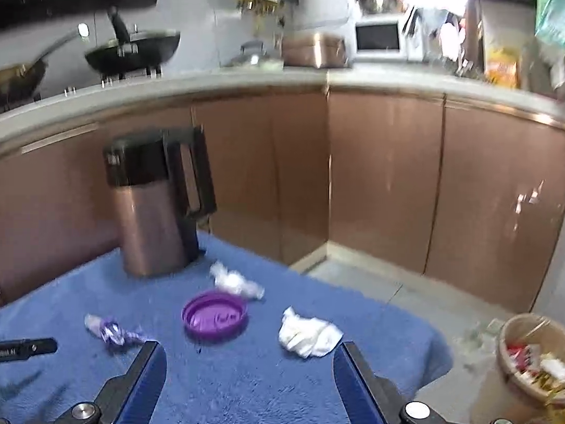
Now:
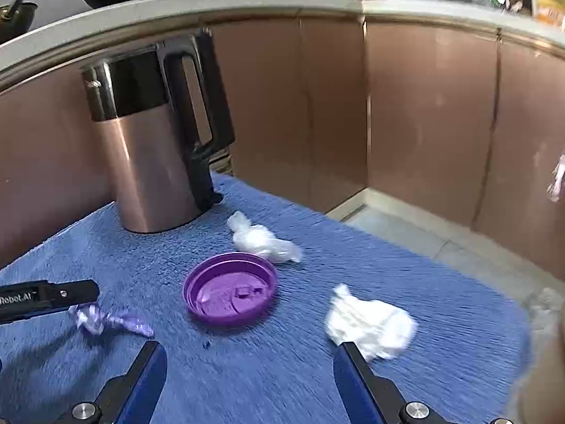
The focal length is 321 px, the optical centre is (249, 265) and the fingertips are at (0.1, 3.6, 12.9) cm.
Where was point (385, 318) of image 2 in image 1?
[319, 329]
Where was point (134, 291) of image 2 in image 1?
[142, 317]
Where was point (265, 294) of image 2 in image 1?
[238, 318]
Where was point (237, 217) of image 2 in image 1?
[217, 265]
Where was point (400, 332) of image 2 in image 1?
[330, 338]
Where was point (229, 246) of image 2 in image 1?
[212, 287]
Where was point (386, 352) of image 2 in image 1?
[319, 352]
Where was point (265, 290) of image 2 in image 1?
[238, 316]
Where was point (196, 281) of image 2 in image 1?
[189, 310]
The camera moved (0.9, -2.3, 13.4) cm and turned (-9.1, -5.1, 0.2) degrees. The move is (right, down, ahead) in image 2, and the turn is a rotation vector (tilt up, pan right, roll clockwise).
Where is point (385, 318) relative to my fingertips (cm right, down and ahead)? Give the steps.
Same point in image 1: (319, 329)
Lens distortion: small
Without the rotation = (319, 329) rotated by (9.1, 5.1, -0.2) degrees = (348, 278)
Disparity in y = 278 − 318 = -40 px
Pixels from centre = 278 − 265 = 13 px
Depth = (focal length × move down − pixels from centre × move ahead) / disparity = (321 × (-2.3) − 13 × 13.4) / (-40) = (-738.3 − 174.2) / (-40) = -912.5 / (-40) = 22.8 cm
Right of the camera ≈ 10.4 cm
Down from the camera ≈ 4.0 cm
Offset = (right, down, depth) − fingertips = (10.4, 4.0, 22.8) − (0.1, 3.6, 12.9) = (10.3, 0.4, 9.9) cm
If I closed now, would that point be between the fingertips? no
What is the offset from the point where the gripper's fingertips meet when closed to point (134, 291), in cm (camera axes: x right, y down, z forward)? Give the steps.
Same point in image 1: (142, 317)
Lens distortion: small
Without the rotation = (142, 317) rotated by (9.1, 5.1, -0.2) degrees = (174, 265)
Disparity in x = 174 − 134 = 40 px
Pixels from centre = 174 − 249 = -75 px
Depth = (focal length × move right − pixels from centre × move ahead) / disparity = (321 × 0.9 − (-75) × 13.4) / 40 = (288.9 − (-1005)) / 40 = 1293.9 / 40 = 32.3 cm
Right of the camera ≈ -12.0 cm
Down from the camera ≈ 2.8 cm
Offset = (right, down, depth) − fingertips = (-12.0, 2.8, 32.3) − (0.1, 3.6, 12.9) = (-12.1, -0.8, 19.4) cm
If I closed now, would that point be between the fingertips? no
